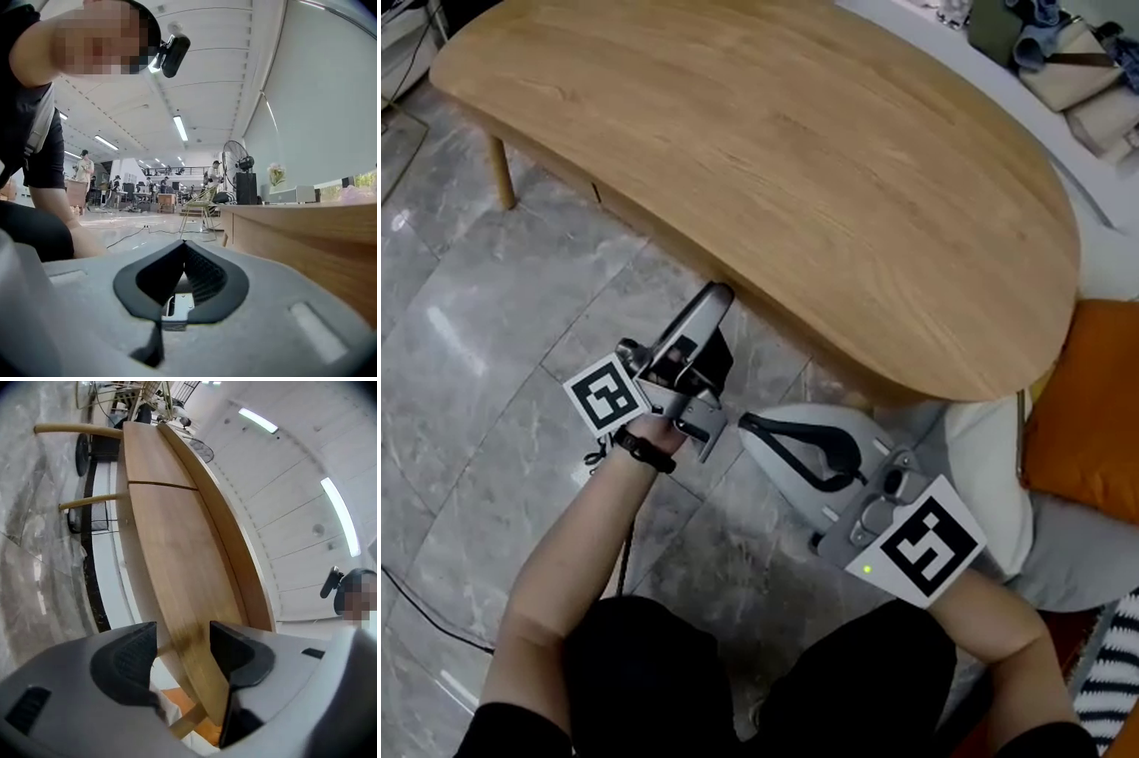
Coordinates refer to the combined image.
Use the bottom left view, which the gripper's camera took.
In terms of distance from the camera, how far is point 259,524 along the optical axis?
210.7 cm

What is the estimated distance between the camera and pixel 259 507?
200.3cm

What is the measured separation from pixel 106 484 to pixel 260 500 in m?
2.73

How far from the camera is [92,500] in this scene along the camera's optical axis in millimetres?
403

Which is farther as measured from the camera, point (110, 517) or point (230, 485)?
point (230, 485)

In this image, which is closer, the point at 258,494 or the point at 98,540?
the point at 98,540

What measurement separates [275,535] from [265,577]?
35.31 inches

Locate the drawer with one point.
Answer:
[174, 559]

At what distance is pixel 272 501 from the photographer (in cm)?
174.2

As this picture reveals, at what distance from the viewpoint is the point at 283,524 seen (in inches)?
67.02

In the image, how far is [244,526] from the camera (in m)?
2.15

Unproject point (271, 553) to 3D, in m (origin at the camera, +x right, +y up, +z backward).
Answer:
(1.770, 0.340, -2.057)

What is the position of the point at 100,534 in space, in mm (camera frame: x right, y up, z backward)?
(-757, 303, -789)

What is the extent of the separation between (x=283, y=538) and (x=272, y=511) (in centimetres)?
62.0

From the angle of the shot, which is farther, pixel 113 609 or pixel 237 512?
pixel 237 512

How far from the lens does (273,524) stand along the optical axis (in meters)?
1.87

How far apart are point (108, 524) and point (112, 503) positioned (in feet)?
0.86

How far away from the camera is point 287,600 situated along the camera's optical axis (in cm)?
191.9
